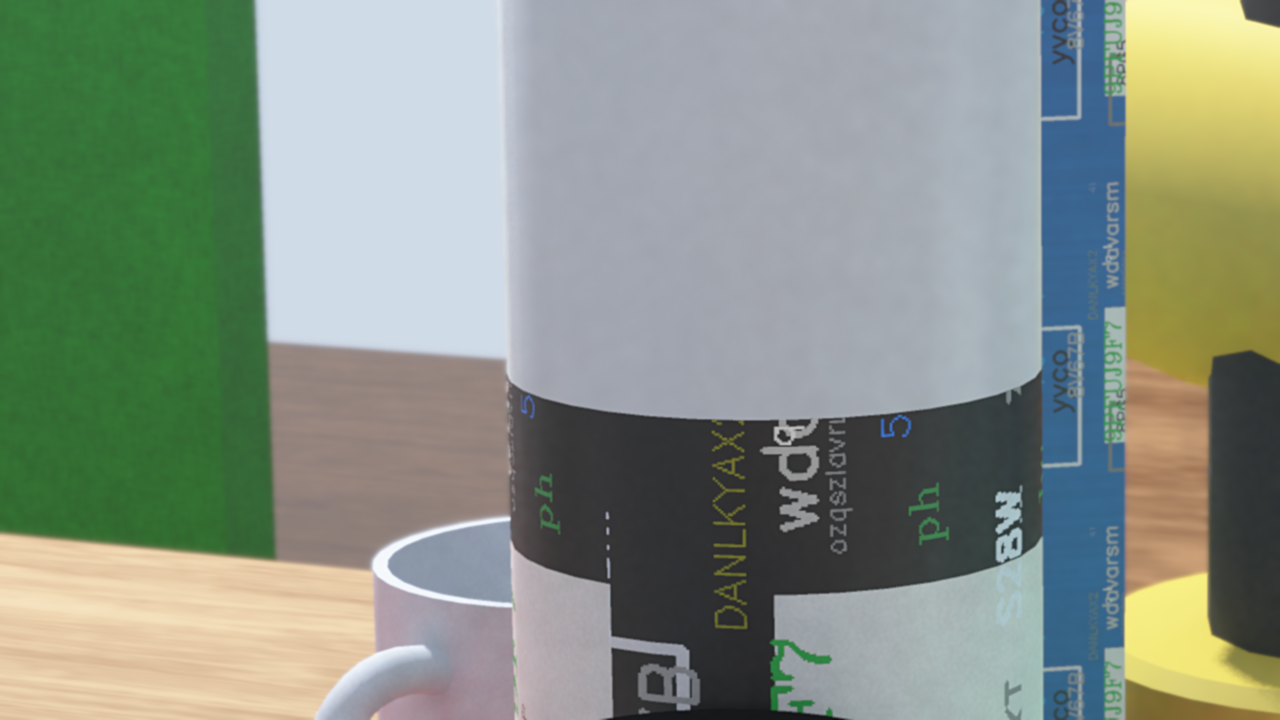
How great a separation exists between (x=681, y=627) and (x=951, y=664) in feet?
0.144

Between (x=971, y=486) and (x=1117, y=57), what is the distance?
0.741 ft

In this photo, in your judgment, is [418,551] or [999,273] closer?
[999,273]

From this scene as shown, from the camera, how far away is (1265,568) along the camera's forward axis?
0.989m

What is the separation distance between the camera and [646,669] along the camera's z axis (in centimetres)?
68.3

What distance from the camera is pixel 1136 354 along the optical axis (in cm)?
102.9

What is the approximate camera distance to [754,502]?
0.672m

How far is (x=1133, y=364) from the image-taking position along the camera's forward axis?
2.863 m

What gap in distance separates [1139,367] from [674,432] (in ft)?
7.258

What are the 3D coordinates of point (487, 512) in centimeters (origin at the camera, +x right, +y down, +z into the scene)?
(-18.1, 18.1, 513.4)

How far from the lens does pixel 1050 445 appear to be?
2.959ft

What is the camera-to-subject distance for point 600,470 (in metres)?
0.682

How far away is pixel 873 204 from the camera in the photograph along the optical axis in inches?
26.22

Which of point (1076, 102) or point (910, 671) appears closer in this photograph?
point (910, 671)

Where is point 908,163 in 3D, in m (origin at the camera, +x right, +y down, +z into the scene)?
(0.041, -0.030, 0.667)

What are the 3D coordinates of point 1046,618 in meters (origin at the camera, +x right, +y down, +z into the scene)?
(0.085, 0.054, 0.909)

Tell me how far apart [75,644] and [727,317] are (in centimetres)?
53.5

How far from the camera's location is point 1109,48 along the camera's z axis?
888 millimetres

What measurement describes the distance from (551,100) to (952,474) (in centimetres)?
8.6

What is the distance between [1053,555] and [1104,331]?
48 mm
